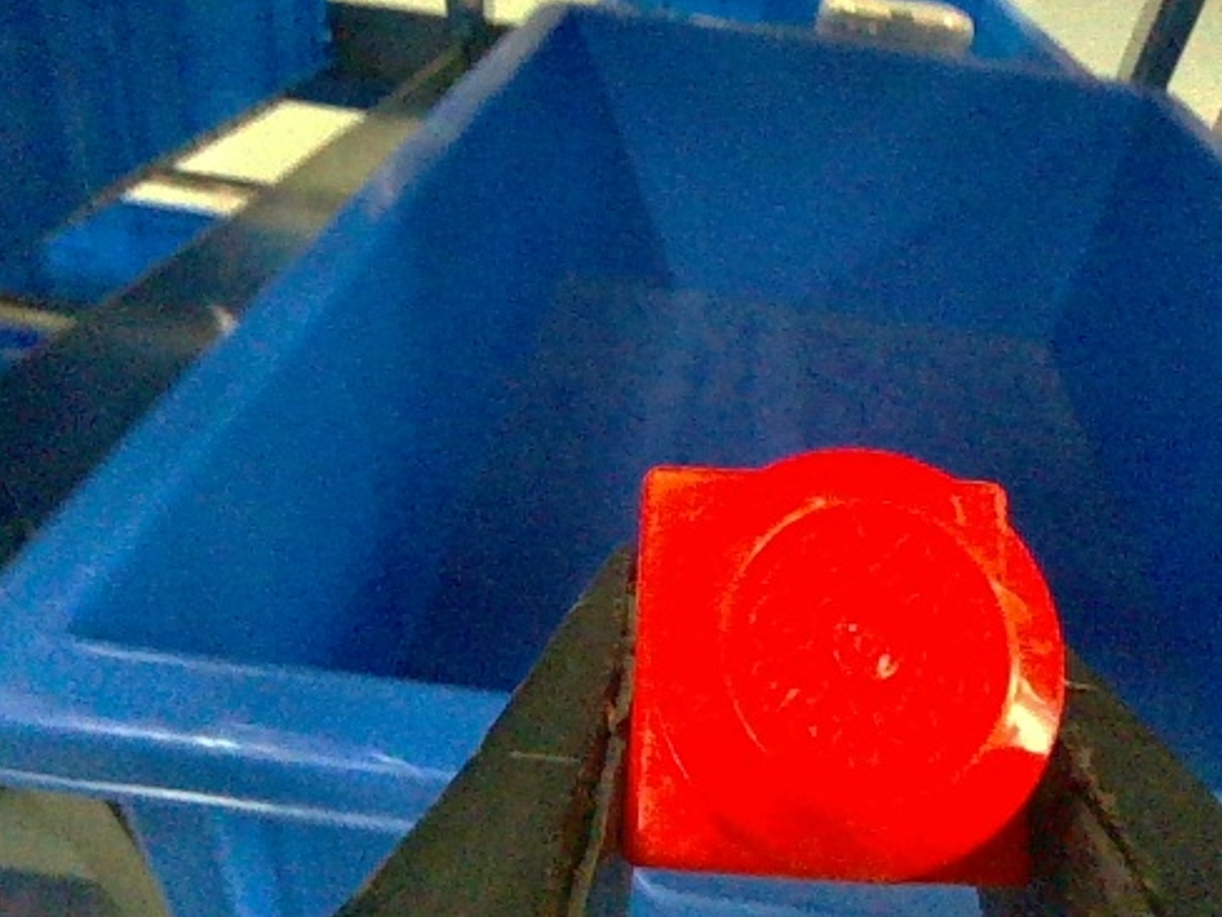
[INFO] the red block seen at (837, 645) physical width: 30 millimetres
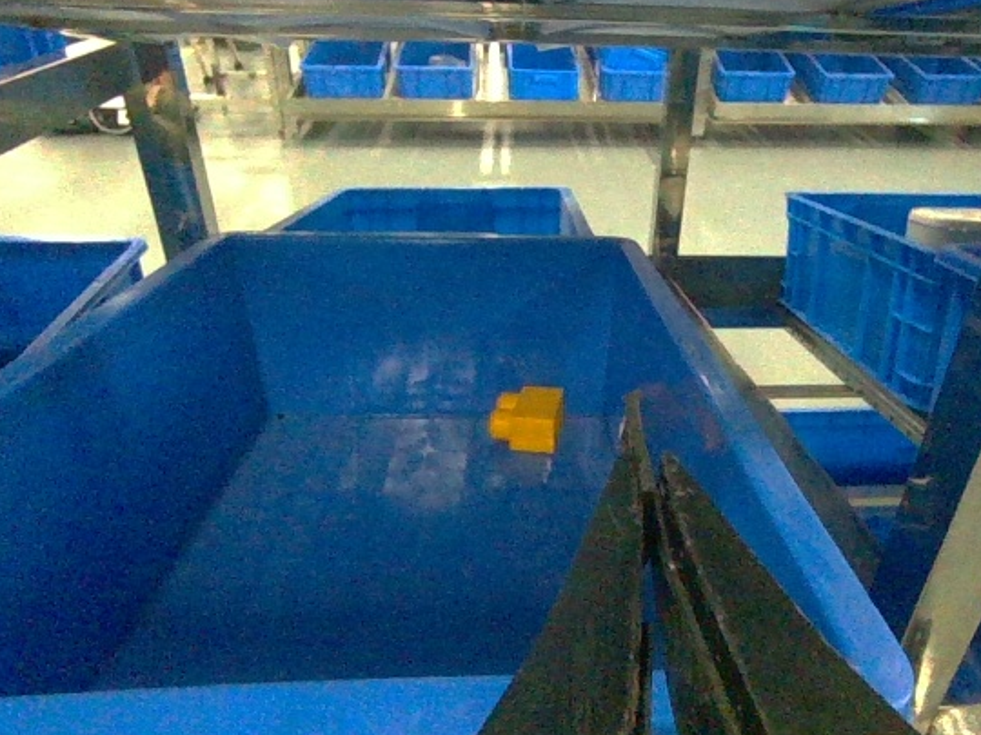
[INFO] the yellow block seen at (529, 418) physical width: 63 millimetres
